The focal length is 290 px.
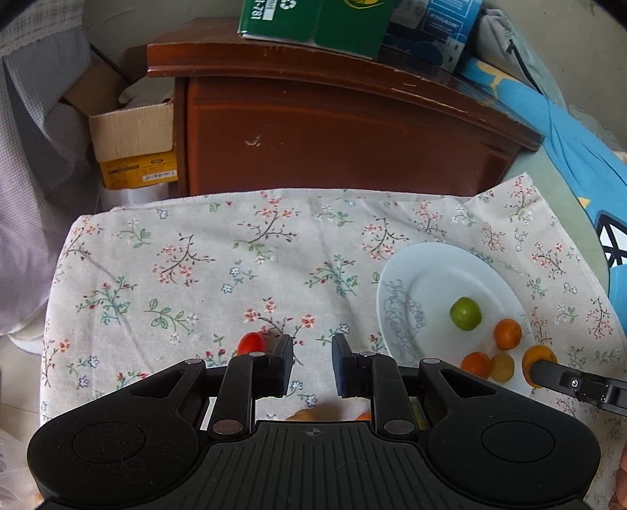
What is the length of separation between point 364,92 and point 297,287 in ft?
0.615

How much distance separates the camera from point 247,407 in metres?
0.068

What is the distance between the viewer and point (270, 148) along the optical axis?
26.1 centimetres

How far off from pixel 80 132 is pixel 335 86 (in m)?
0.333

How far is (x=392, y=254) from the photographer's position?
299 millimetres

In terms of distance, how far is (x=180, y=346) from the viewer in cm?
19.5

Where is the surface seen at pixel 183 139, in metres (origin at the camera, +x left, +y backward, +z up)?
(0.121, -0.231, 0.122)

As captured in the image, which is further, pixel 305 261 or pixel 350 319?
pixel 305 261

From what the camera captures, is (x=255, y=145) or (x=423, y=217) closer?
(x=255, y=145)

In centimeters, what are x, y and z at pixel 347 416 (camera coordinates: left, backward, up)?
(-2.4, -19.1, -10.4)

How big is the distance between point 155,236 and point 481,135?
1.272 ft

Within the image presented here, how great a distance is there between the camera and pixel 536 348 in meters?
0.171

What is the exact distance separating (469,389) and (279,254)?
0.212 m

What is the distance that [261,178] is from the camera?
11.31 inches

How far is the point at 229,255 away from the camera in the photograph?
0.829ft

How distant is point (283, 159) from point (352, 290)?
145 millimetres

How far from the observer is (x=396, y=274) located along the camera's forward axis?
0.880ft

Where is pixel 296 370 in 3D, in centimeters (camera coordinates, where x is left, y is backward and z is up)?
(1.3, -20.7, -7.3)

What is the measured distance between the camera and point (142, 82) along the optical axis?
384mm

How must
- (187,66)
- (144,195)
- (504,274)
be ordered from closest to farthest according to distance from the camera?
(187,66) < (504,274) < (144,195)

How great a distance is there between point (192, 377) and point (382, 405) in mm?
59

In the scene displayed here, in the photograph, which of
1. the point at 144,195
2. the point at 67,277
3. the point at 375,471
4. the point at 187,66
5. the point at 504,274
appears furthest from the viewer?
the point at 144,195
